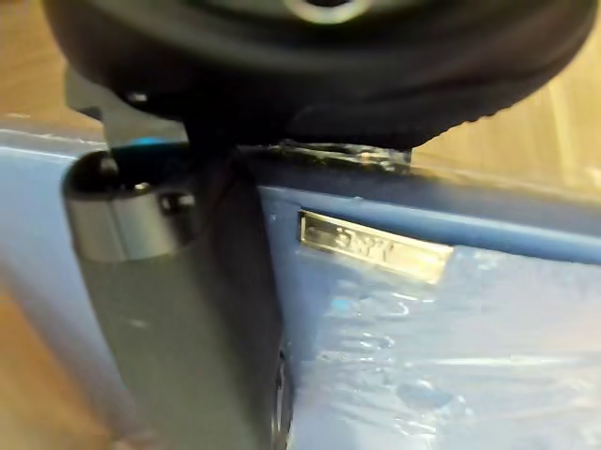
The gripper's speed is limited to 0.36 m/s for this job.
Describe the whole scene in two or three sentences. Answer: A large blue item with a small shiny metal plate near its edge lies over a wood-coloured surface. Black and dark grey parts, probably of the gripper, fill the top and left of the view. The photo is somewhat blurry.
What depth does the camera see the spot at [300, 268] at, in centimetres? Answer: 7.8
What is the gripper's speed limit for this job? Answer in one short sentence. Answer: The speed limit is 0.36 m/s.
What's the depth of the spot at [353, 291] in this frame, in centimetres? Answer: 7.9
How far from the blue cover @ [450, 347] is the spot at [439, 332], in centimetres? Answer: 0.7
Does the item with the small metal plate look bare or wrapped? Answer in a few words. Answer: Wrapped in clear plastic
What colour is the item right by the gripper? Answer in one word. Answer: Blue
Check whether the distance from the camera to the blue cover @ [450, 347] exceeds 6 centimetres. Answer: yes
